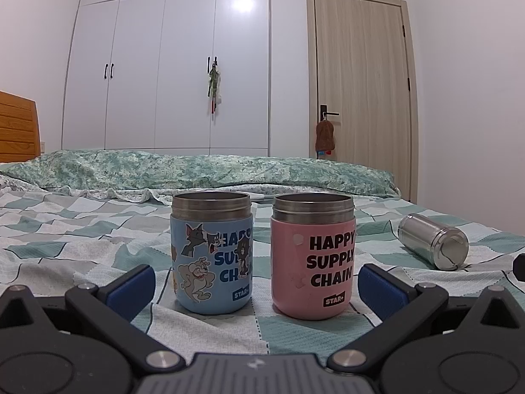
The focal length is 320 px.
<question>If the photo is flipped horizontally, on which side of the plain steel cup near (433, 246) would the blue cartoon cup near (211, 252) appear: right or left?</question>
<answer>right</answer>
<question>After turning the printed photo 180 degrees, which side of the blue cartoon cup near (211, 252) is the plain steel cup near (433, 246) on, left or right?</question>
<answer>left</answer>
